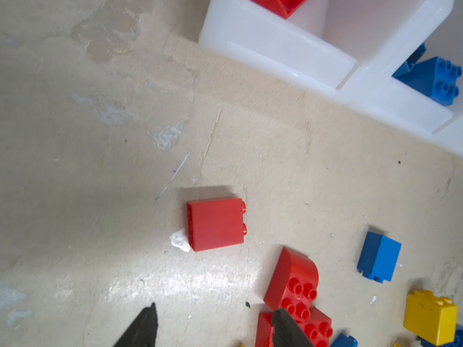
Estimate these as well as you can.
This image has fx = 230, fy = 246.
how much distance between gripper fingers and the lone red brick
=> I estimate 2.8 in.
